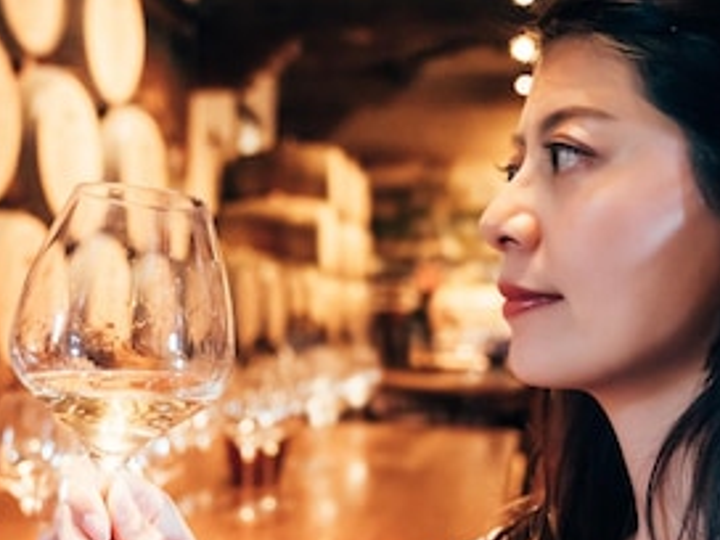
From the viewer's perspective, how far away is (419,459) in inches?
129

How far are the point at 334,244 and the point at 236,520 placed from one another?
6100 millimetres

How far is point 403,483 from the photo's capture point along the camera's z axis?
2742 millimetres

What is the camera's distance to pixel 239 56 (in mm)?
7005

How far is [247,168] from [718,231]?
6.78 m

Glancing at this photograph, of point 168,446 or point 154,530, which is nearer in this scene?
point 154,530

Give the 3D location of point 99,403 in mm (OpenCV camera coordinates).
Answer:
(-206, 105, 928)

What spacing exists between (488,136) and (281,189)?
4734mm

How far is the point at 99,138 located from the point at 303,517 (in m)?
2.68

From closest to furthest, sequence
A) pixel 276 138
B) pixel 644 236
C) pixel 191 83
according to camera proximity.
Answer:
pixel 644 236 → pixel 191 83 → pixel 276 138

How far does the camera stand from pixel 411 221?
11596mm

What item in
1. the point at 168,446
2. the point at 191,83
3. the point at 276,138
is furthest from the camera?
the point at 276,138

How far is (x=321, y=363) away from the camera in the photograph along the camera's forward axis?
347cm

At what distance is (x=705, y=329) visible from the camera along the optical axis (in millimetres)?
882

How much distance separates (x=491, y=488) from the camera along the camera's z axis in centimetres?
276

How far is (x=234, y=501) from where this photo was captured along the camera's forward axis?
2.27 m

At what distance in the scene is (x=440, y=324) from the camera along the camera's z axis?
1105cm

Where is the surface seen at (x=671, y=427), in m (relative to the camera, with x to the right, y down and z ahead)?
(0.23, 0.12, 0.91)

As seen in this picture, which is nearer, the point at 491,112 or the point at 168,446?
the point at 168,446

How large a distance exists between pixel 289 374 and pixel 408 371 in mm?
6764

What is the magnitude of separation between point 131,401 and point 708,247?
44 cm

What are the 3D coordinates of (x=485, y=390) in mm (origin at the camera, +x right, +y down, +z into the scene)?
(797, 772, 7674)

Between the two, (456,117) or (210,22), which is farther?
(456,117)
